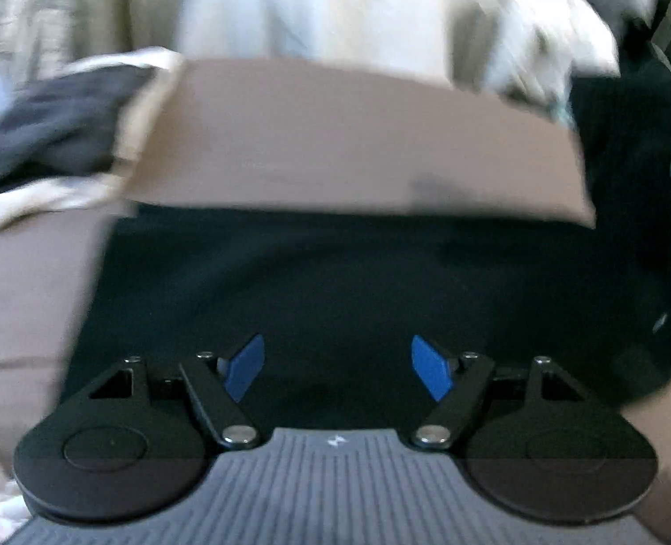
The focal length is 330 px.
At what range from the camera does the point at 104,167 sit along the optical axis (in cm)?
29.2

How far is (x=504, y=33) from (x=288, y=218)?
1.112 m

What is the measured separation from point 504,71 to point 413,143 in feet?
2.713

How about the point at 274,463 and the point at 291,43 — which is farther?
the point at 291,43

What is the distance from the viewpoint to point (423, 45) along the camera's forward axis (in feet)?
2.707

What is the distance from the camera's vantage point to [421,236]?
0.335m

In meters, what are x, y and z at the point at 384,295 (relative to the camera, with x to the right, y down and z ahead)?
(0.042, 0.020, 0.283)

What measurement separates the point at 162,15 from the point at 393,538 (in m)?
1.458

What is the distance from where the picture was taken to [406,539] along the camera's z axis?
0.040 meters

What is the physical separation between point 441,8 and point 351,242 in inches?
37.54

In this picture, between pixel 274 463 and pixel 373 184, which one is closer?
pixel 274 463

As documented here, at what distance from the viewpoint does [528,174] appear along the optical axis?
497mm

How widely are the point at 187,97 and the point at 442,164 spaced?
1.420 feet

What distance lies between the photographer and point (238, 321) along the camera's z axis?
0.802 feet

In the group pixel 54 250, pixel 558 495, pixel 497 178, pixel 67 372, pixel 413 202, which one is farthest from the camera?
pixel 497 178

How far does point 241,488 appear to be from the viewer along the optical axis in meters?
0.050

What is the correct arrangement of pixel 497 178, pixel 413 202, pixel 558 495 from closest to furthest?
1. pixel 558 495
2. pixel 413 202
3. pixel 497 178

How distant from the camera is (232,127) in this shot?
1.391 ft

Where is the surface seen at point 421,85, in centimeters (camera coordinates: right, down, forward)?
(19.8, -43.2, 66.4)

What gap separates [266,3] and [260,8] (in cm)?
2.4

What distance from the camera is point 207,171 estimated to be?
1.163 ft

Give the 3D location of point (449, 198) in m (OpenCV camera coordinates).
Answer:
(0.144, -0.094, 0.398)
